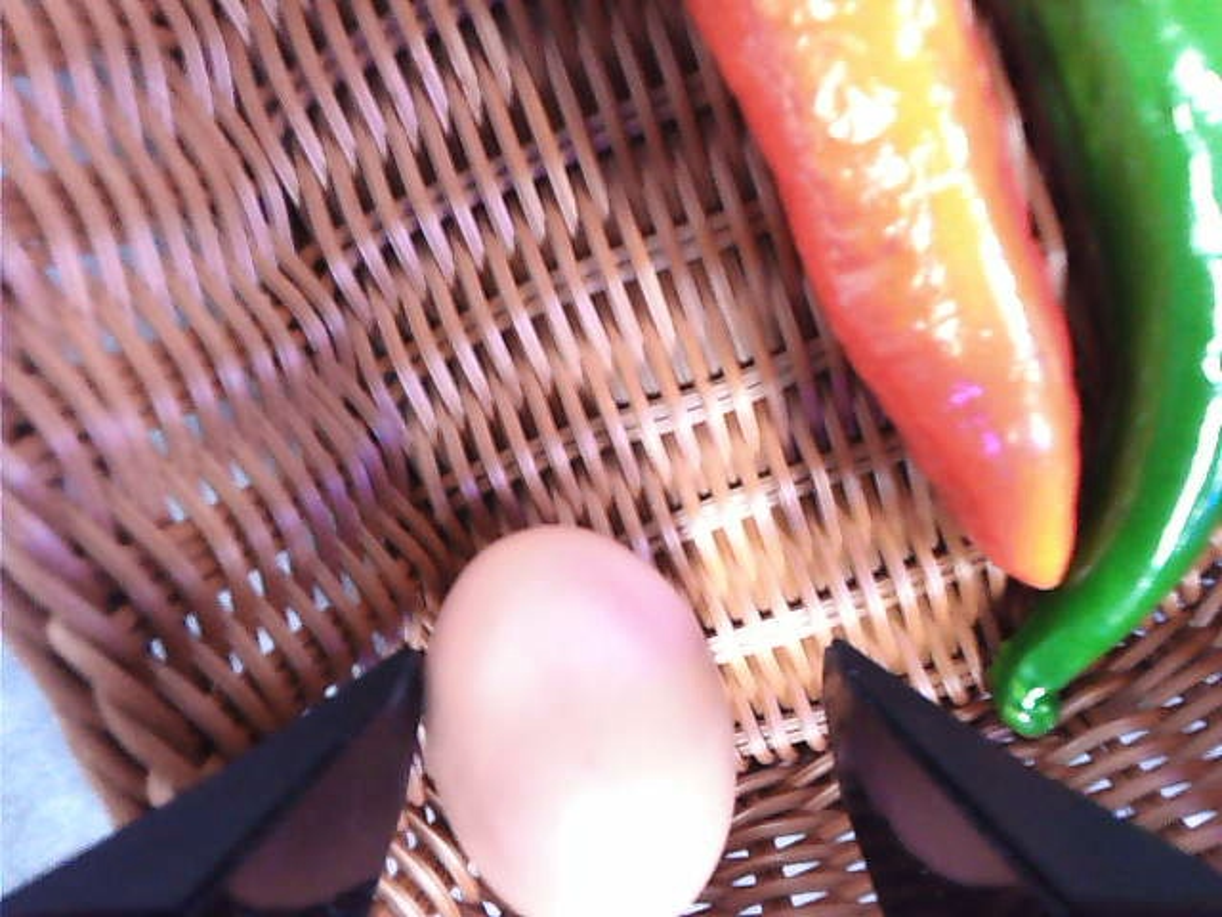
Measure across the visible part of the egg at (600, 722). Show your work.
Actual span ≈ 4.3 cm
Opposite edges: (426, 722), (732, 722)
Span in pixels = 732 - 426 = 306 px
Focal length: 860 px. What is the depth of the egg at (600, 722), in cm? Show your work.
Depth = focal length · actual span / span in pixels = 860 · 4.3 / 306 = 12.1 cm
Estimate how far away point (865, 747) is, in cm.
10.6
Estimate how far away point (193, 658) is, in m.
0.104
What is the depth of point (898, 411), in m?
0.123
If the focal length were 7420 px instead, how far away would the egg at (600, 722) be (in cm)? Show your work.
Depth = focal length · actual span / span in pixels = 7420 · 4.3 / 306 = 104.3 cm
